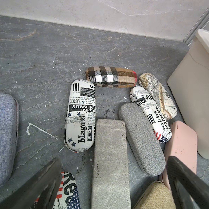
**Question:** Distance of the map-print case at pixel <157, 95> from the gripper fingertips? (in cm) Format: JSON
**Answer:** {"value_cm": 28.8}

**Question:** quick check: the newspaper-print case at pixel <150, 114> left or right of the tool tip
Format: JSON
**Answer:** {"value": "right"}

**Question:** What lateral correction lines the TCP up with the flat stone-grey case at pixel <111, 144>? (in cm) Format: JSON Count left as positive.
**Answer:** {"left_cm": 0.8}

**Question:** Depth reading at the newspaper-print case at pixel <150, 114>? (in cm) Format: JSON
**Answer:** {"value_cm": 30.3}

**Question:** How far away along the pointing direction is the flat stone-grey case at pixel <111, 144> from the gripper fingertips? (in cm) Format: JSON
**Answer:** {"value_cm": 11.0}

